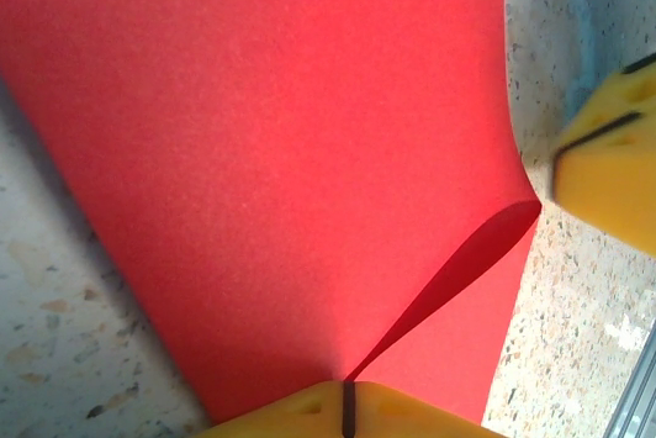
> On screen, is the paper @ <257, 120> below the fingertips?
No
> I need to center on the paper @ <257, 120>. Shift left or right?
Left
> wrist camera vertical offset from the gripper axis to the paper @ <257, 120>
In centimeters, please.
Up 5.5 centimetres
